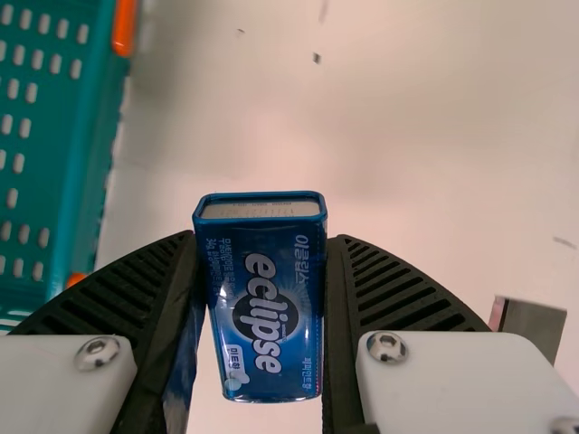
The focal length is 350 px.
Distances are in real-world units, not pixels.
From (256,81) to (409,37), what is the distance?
0.124 metres

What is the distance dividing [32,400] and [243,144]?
8.55 inches

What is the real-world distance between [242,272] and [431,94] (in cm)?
23.4

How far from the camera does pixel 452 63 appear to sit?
27.5 cm

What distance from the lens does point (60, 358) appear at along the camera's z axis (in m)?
0.064

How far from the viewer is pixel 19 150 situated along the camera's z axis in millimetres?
239

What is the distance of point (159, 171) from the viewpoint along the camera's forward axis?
253 mm

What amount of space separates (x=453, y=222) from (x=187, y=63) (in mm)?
237

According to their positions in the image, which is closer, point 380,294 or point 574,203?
point 380,294

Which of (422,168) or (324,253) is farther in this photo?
(422,168)

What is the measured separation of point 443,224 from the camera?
28.2cm

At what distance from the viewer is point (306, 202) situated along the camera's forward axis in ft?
0.375

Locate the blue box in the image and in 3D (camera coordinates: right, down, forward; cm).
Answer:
(267, 299), at (-0.7, 2.8, 11.4)

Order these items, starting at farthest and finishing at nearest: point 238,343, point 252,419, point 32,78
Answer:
point 252,419, point 32,78, point 238,343

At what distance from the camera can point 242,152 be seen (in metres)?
0.259

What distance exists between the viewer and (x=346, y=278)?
0.099 meters

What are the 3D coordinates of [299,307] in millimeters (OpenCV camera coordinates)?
(3, 31, 115)

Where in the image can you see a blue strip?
(183,371)

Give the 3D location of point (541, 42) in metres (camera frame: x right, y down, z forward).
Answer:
(0.204, -0.137, 0.284)
